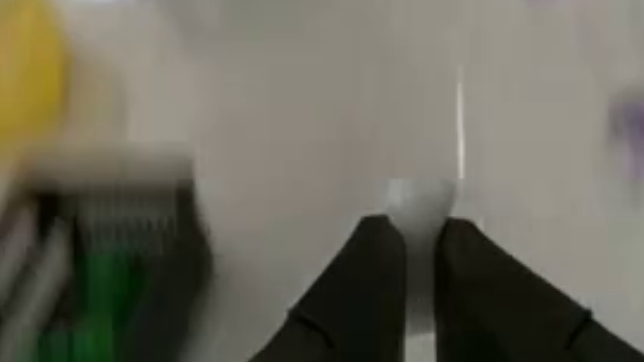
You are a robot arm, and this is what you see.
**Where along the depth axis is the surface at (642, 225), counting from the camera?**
Around 31.0 cm

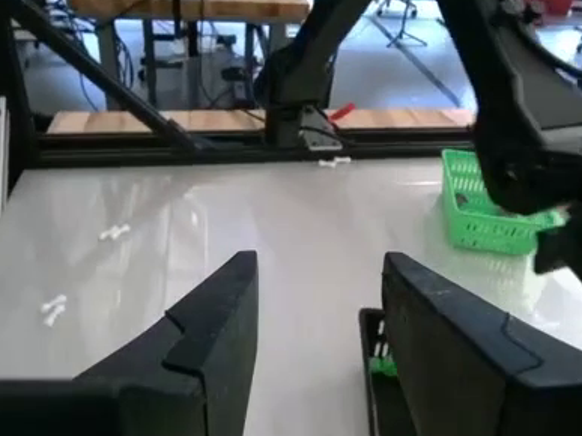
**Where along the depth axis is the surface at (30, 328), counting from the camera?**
Around 43.9 cm

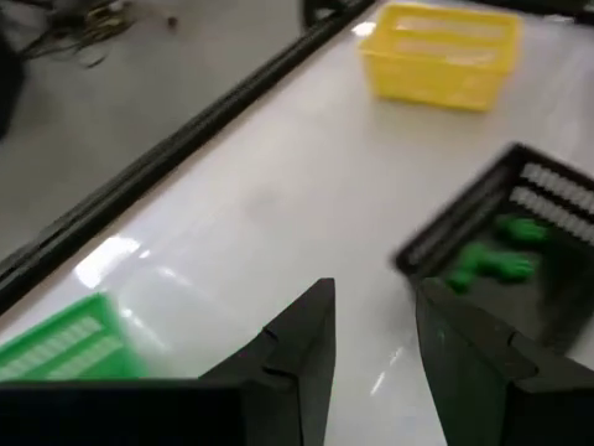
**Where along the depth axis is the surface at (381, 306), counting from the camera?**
Around 28.9 cm

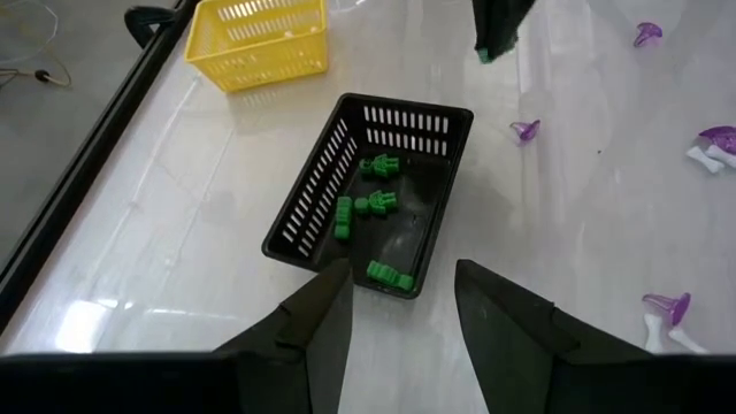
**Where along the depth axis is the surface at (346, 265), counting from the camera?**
Around 10.1 cm

